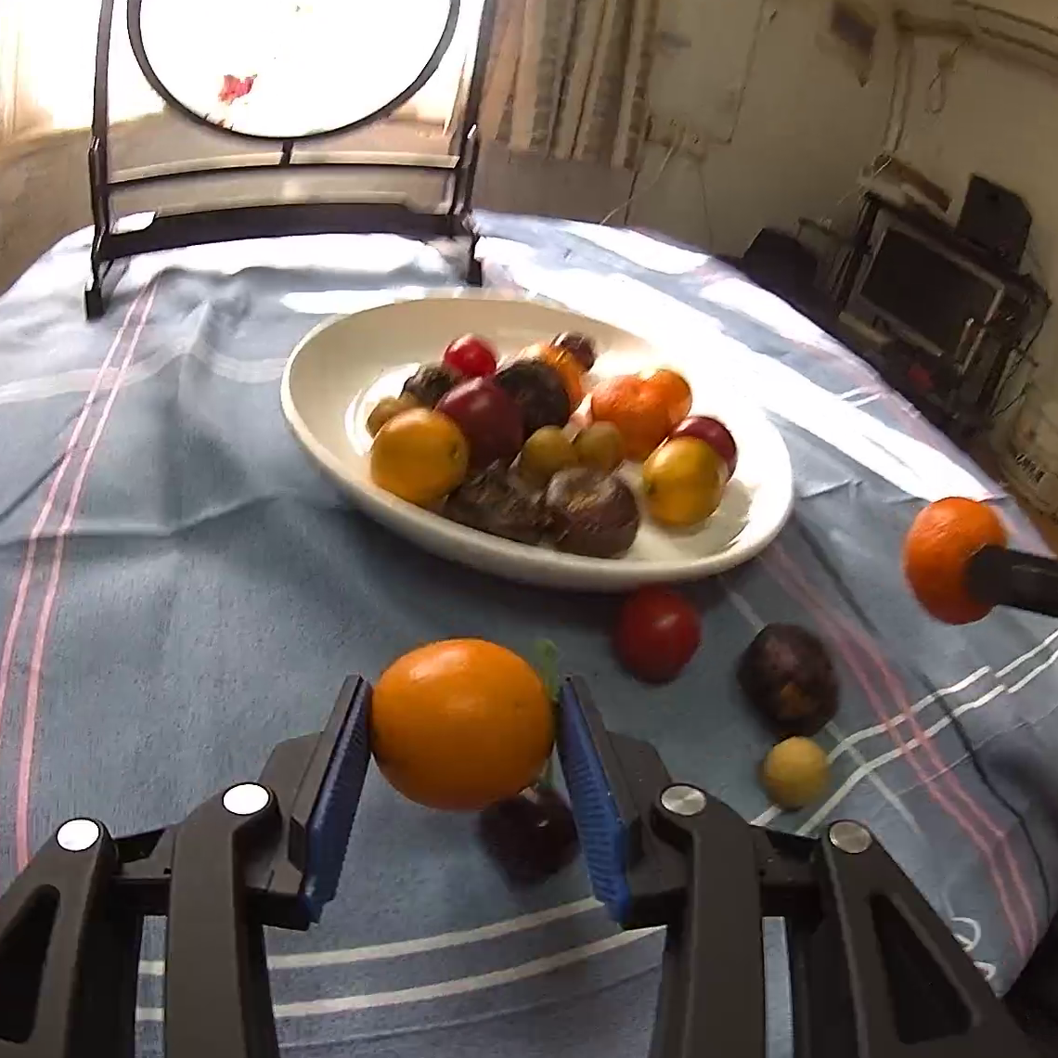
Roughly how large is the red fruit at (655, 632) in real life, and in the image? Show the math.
Real size ≈ 3.2 cm
Edges: (634, 677), (676, 592)
Size in pixels = √((676 - 634)² + (677 - 592)²) = 95 px
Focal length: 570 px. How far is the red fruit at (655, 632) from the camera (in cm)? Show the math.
Distance = focal length × real size / size in pixels = 570 × 3.2 / 95 = 19.2 cm
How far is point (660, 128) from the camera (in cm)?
105.0
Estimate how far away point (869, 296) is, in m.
1.251
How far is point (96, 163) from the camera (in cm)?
32.2
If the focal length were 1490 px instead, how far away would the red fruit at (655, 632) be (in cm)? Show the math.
Distance = focal length × real size / size in pixels = 1490 × 3.2 / 95 = 50.2 cm
